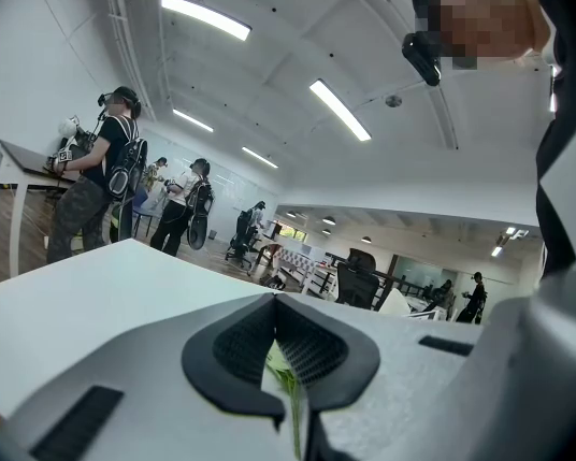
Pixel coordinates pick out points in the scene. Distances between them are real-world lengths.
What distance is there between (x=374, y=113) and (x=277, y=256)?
3405 mm

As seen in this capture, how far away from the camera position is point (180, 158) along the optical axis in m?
4.224

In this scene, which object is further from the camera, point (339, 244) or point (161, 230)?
point (339, 244)

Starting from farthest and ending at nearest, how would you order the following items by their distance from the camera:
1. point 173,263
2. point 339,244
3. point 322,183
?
point 339,244 > point 322,183 > point 173,263

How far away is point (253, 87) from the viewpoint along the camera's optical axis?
2.814 m

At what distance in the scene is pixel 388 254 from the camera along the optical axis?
212.26 inches

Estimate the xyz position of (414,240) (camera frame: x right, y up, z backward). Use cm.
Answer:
(436.1, -40.5, -494.4)

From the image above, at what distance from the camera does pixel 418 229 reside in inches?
187.87

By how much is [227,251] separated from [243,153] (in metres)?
3.607

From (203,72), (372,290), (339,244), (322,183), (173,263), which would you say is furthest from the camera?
(339,244)

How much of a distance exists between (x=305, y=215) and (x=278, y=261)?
11.128 ft

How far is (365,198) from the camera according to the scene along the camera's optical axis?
3538 mm

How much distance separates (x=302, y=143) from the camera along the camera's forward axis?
4499 millimetres

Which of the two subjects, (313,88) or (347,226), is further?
(347,226)

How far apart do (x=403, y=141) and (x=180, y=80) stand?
5783 millimetres

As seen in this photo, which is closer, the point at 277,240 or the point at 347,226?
the point at 277,240

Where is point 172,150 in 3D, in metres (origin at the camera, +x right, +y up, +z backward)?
(-3.628, 2.472, -4.041)

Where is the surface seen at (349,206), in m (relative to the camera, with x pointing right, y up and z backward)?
(1.507, 0.558, -3.827)

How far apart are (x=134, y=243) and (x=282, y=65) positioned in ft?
11.386

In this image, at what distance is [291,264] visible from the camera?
3204 mm

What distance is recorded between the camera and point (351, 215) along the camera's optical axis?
5.564m

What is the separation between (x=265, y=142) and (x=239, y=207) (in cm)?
248.3

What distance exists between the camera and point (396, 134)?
2.704 meters
